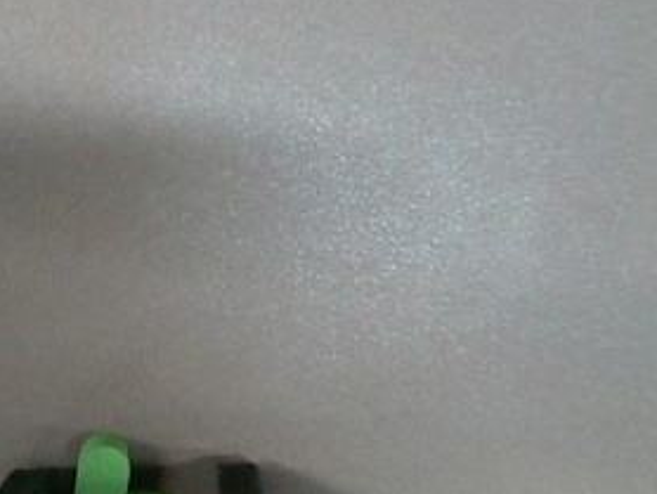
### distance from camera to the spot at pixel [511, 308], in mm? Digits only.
165

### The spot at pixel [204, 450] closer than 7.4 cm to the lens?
No

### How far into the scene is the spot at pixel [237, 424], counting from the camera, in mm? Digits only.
157

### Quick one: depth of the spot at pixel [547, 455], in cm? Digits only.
16.8

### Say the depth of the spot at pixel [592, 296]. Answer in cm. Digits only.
16.7

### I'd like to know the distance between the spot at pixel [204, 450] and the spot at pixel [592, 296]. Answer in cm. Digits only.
7.2

